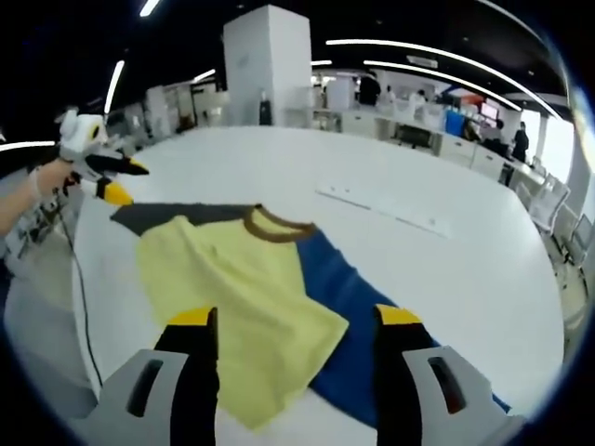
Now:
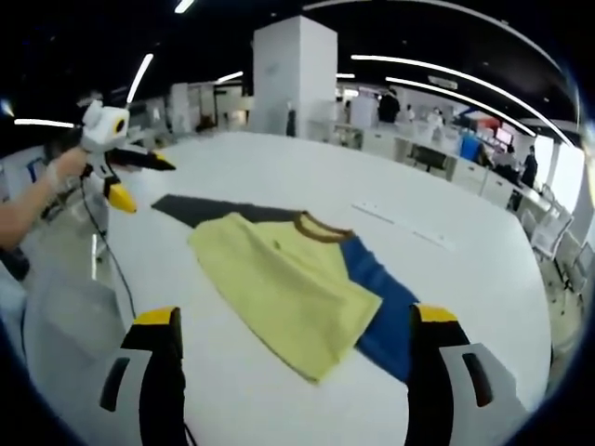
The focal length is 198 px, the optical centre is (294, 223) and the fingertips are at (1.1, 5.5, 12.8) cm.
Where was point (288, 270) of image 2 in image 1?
[220, 284]
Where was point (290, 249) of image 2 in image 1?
[228, 255]
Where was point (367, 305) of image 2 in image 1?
[327, 332]
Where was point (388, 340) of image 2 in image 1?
[352, 377]
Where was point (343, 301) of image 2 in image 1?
[290, 327]
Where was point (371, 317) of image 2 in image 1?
[331, 349]
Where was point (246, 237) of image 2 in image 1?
[184, 244]
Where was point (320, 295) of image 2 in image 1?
[261, 317]
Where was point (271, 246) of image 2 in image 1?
[206, 253]
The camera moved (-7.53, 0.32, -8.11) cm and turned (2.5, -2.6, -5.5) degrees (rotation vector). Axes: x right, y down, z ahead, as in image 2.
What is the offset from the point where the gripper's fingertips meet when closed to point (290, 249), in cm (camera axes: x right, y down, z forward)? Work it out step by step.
Match in image 1: (228, 255)
Lens distortion: small
With the camera's turn undone = (228, 255) rotated by (-2.5, 2.6, 5.5) degrees = (234, 257)
Parallax in x = 234 - 290 = -56 px
Pixels from centre = 234 - 294 = -60 px
Depth = (focal length * move right - pixels from centre * move ahead) / parallax = (198 * (-7.53) - (-60) * (-8.11)) / (-56) = (-1490.94 - 486.6) / (-56) = -1977.54 / (-56) = 35.3 cm
Right of the camera = (x - centre x) * depth / focal length = (290 - 294) * 35.3 / 198 = -0.7 cm
Down from the camera = (y - centre y) * depth / focal length = (249 - 223) * 35.3 / 198 = 4.6 cm
From the fingertips = (right, down, depth) - fingertips = (-0.7, 4.6, 35.3) - (1.1, 5.5, 12.8) = (-1.8, -0.9, 22.5) cm
If I closed now, would that point be between the fingertips? no
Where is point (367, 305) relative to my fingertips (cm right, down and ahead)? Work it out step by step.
Match in image 1: (327, 332)
Lens distortion: too large to triangulate
Estimated depth: about 24.7 cm
Right of the camera: about 10.2 cm
Down from the camera: about 11.4 cm
From the fingertips = (right, down, depth) - fingertips = (10.2, 11.4, 24.7) - (1.1, 5.5, 12.8) = (9.1, 5.9, 11.9) cm
If I closed now, would that point be between the fingertips? no
